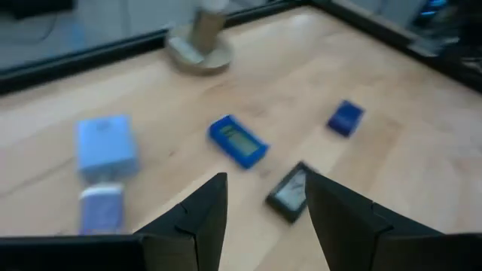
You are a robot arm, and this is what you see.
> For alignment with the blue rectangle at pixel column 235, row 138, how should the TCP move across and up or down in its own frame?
Left 1.9 cm / down 3.8 cm.
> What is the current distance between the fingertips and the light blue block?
17.1 cm.
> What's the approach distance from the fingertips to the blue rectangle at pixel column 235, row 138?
15.9 cm.
